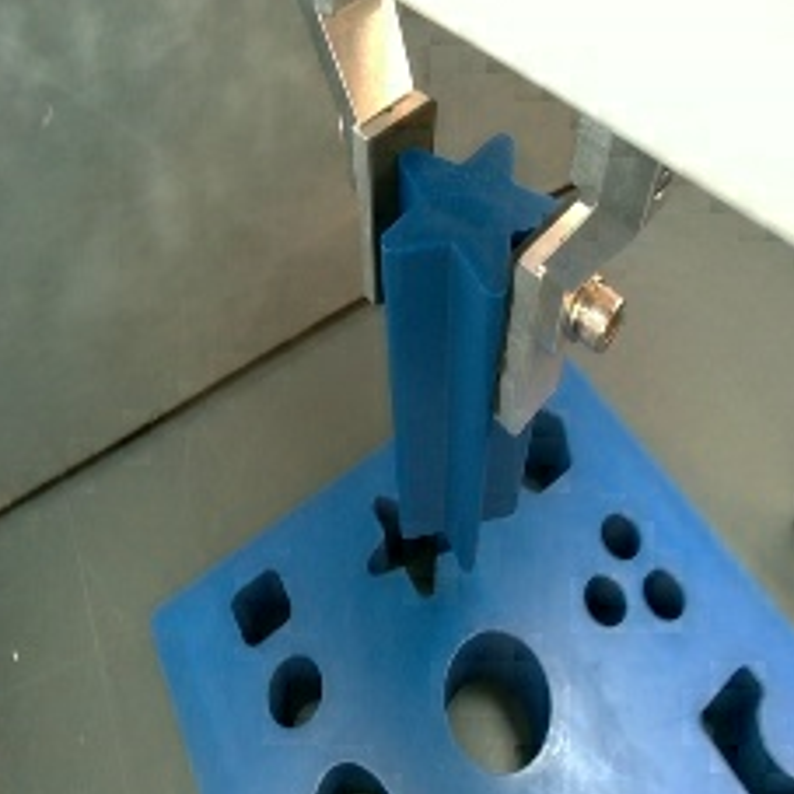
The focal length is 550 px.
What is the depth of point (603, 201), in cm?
10.6
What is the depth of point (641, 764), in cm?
21.1
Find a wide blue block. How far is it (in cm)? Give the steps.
Pixel: (673, 715)
Edge pixels: (155, 627), (788, 627)
Size in pixels = 788 - 155 = 633 px
Physical size: about 27.5 cm
Depth = focal length * physical size / size in pixels = 550 * 27.5 / 633 = 23.9 cm
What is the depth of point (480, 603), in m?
0.242
